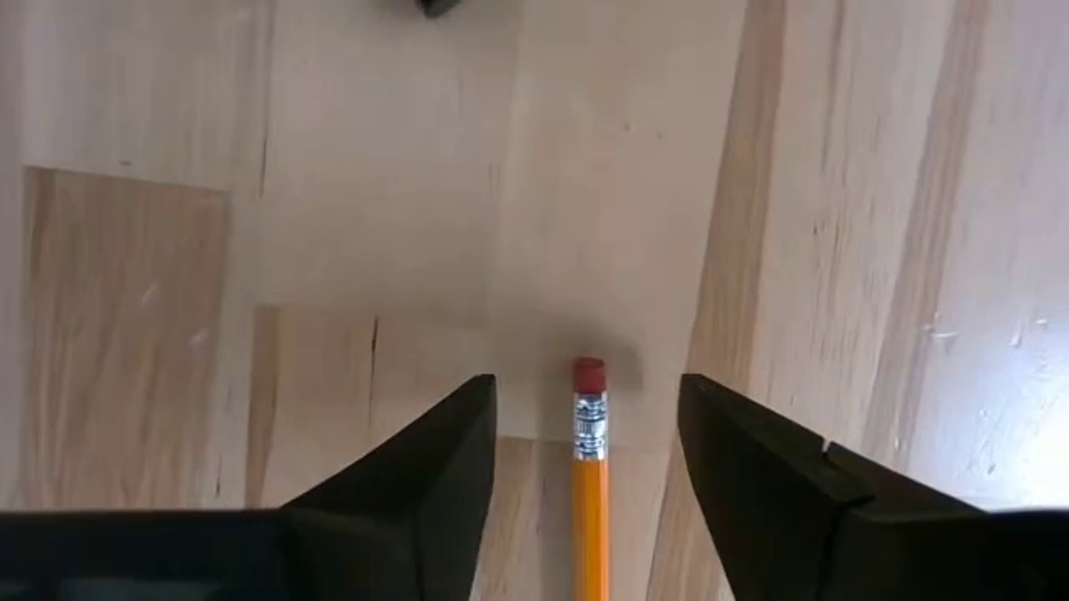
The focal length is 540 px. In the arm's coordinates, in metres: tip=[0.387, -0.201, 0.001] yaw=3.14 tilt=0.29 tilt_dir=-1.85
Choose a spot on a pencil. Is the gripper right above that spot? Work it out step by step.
Pencil: pixel (588, 373)
Going straight down, the gripper lands at: (595, 389)
Gap right in the image: about -0.001 m
Gap up in the image: about 0.004 m
Image right, in the arm's axes = (cos(yaw), sin(yaw)) = (cos(3.14), sin(3.14)) = (-1.000, 0.002)
Image up, in the arm's axes = (-sin(yaw), cos(yaw)) = (-0.002, -1.000)
Move = gap right * image right + gap up * image up = -0.001 * (-1.000, 0.002) + 0.004 * (-0.002, -1.000) = (0.001, -0.004) m
Goal = tip + move = (0.387, -0.201) + (0.001, -0.004) = (0.388, -0.205) m
Length of the move = sqrt(0.001^2 + (-0.004)^2) = 0.004 m
Lined up (within 0.02 m)? 0.004 < 0.02, so yes
